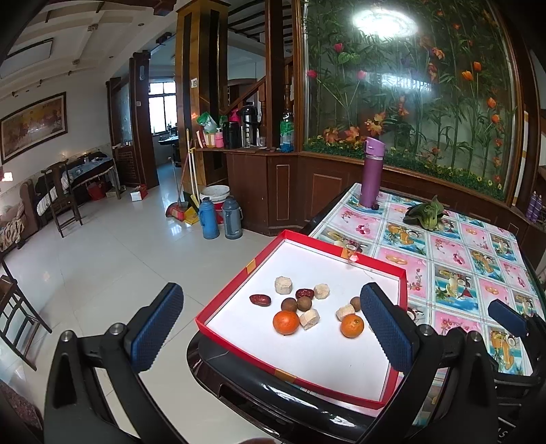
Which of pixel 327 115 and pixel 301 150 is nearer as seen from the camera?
pixel 327 115

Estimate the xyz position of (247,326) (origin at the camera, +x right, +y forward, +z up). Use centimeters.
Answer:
(-3.2, 26.3, -13.8)

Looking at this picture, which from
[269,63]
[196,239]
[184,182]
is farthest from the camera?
[184,182]

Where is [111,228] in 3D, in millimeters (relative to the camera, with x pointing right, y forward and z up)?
(-1898, 1983, -42)

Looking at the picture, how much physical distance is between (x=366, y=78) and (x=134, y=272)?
2255 millimetres

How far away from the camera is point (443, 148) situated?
1.014 meters

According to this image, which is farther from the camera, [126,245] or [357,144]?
[126,245]

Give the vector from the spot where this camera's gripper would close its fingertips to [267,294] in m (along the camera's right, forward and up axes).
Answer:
(-0.005, 0.184, -0.074)

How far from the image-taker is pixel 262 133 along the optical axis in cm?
168.7

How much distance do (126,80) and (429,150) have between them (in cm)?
476.3

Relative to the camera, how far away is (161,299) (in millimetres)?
84

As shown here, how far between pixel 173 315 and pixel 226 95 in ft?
7.714

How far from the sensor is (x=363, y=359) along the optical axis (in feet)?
0.697

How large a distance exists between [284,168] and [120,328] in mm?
1607

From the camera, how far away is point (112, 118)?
3.107 metres

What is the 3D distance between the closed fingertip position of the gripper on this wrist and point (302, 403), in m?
0.179

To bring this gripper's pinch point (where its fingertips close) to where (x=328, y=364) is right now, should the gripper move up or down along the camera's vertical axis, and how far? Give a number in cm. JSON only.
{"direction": "down", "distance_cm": 13.8}

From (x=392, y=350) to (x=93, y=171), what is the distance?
3691mm

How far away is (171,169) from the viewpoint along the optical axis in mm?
4019

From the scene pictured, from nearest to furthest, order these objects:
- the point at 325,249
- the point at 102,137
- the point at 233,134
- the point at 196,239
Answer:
the point at 325,249 < the point at 233,134 < the point at 196,239 < the point at 102,137

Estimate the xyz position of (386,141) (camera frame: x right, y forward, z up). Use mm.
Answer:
(822, 1239, 591)

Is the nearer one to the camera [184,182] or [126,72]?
[184,182]

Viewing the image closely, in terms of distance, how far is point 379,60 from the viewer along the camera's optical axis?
952mm

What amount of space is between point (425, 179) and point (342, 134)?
676mm

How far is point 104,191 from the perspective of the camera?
291.6 cm

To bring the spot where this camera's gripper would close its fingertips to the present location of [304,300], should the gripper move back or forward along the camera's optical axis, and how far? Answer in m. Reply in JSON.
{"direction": "forward", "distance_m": 0.153}

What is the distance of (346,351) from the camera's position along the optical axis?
226mm
